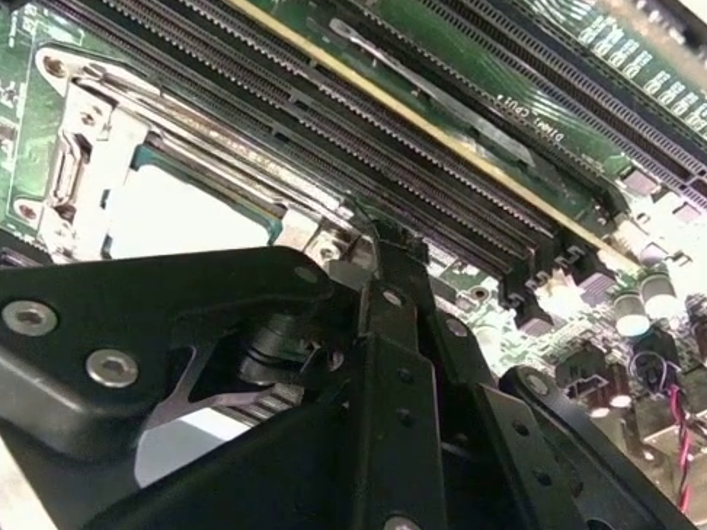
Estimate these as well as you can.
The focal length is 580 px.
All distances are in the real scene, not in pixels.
Point (x=74, y=44) and point (x=477, y=83) are 0.095m apart.
The segment joining point (x=169, y=211) and point (x=40, y=219) has a length of 0.048m.
Of point (x=477, y=83) and point (x=541, y=437), the more distant from the viewpoint is point (x=477, y=83).
The vector from point (x=332, y=497) to point (x=541, y=437) has a length of 0.038m.
